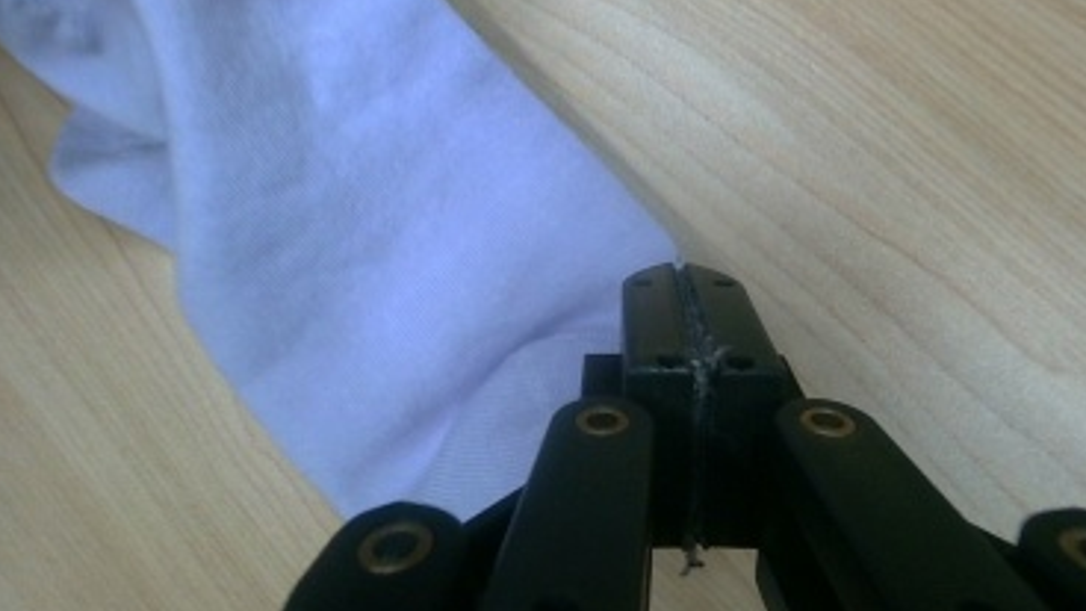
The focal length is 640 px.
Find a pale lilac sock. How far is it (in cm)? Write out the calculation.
Location: (355, 234)
Edge pixels: (177, 277), (465, 28)
Size in the image = √((465 − 177)² + (277 − 28)²) = 381 px
Actual size ≈ 8.7 cm
Distance from the camera = focal length × actual size ÷ size in the image = 640 × 8.7 ÷ 381 = 14.6 cm
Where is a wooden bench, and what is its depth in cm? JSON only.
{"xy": [945, 160], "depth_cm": 15.2}
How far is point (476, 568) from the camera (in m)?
0.062
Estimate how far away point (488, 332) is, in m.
0.139
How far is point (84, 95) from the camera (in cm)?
15.3
